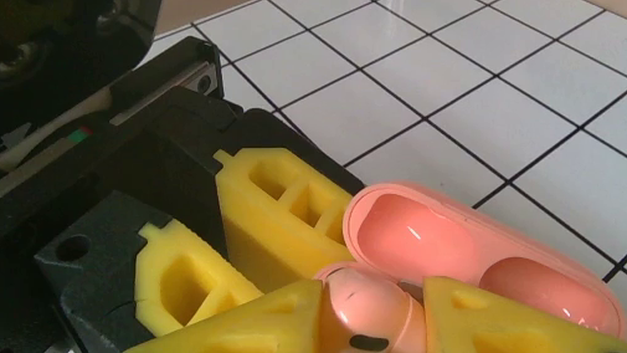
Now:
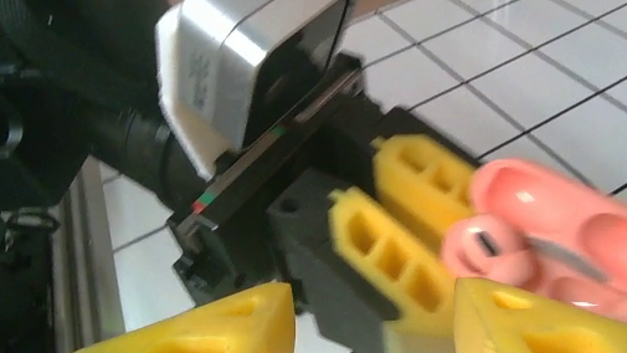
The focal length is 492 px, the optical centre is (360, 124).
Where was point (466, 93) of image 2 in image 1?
[361, 80]
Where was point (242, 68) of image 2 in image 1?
out of view
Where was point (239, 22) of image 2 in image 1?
out of view
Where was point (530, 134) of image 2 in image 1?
[430, 120]
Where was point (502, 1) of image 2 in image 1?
out of view
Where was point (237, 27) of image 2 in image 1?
out of view
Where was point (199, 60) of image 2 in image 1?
out of view
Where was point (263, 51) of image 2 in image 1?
moved
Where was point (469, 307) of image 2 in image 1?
on the gripper
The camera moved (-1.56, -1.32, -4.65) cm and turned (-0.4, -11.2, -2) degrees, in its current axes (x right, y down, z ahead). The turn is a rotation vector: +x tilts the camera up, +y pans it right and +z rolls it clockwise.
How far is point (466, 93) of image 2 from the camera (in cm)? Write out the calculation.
Match in image 1: (361, 80)
Lens distortion: small
With the camera's turn undone = (361, 80) rotated by (0.4, 11.2, 2) degrees = (460, 77)
Disparity in y = 77 - 93 = -16 px
Pixels from centre = 77 - 124 = -47 px
Depth = (focal length * move down - pixels from centre * move ahead) / disparity = (492 * (-1.32) - (-47) * (-4.65)) / (-16) = (-649.44 - 218.55) / (-16) = -867.99 / (-16) = 54.2 cm
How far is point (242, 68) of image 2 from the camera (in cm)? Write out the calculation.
Match in image 1: out of view, so can't triangulate
Depth by eye: about 10.2 cm
